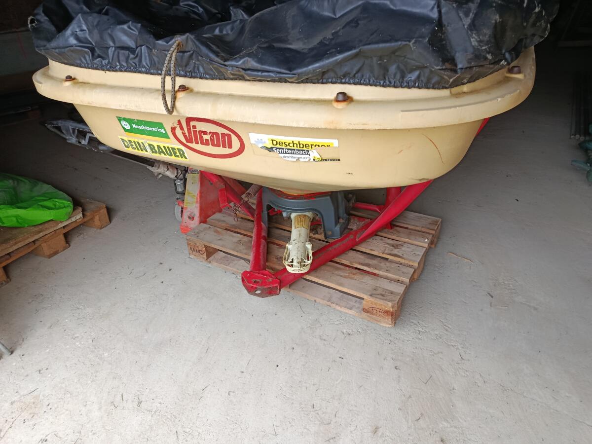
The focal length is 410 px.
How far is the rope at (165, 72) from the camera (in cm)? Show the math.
Opposite edges: (176, 39), (167, 114)
Actual span ≈ 21.9 cm
Span in the image = √((176 - 167)² + (114 - 39)²) = 76 px
Distance from the camera = focal length · actual span / span in the image = 410 · 21.9 / 76 = 118.1 cm
